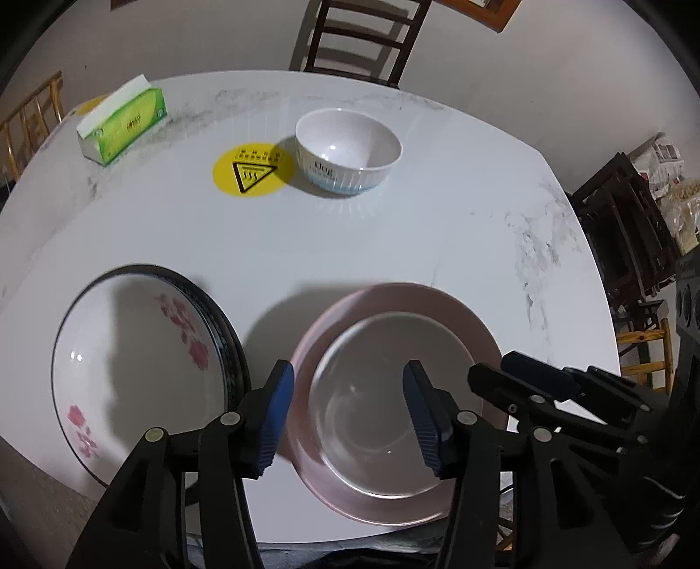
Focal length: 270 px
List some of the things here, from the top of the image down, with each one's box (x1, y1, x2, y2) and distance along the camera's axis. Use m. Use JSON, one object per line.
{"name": "white bowl", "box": [295, 109, 402, 195], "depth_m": 0.304}
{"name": "pink bowl", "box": [286, 283, 508, 527], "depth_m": 0.144}

